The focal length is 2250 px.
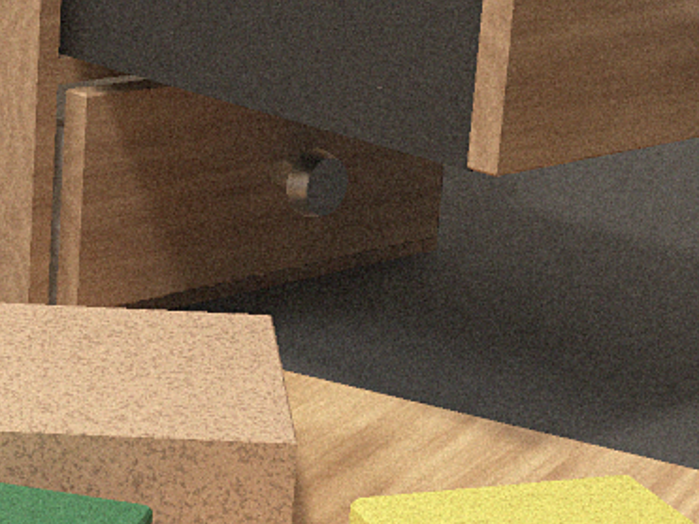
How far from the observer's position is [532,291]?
0.981 metres

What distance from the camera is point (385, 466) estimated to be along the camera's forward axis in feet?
2.493

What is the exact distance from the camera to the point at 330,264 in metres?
0.975

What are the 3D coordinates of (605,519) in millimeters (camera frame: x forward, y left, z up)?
(630, -71, -72)

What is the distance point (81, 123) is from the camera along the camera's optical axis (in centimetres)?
83.6

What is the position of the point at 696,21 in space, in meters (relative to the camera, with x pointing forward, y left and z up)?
(0.761, -0.117, 0.081)

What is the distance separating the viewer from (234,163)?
35.36 inches

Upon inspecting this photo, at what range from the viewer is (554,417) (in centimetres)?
82.7

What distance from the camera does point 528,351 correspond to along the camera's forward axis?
89.9cm

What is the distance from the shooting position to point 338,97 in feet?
2.447

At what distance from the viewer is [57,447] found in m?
0.640
